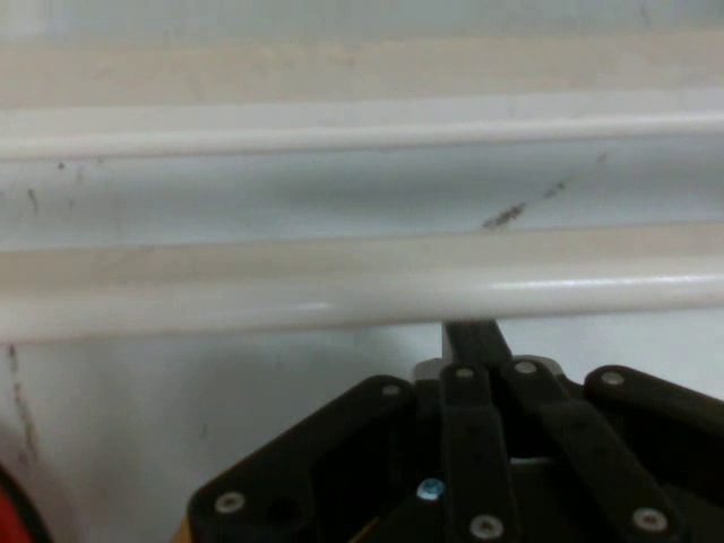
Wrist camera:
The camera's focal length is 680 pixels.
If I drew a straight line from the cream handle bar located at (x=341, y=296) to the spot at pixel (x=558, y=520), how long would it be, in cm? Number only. 5.6
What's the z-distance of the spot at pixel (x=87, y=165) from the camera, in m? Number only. 0.275
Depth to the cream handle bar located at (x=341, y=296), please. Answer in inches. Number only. 5.3
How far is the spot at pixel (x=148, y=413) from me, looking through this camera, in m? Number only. 0.258
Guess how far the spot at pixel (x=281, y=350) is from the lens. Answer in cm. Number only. 26.4
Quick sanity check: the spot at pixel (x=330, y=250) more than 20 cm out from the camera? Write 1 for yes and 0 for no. 0
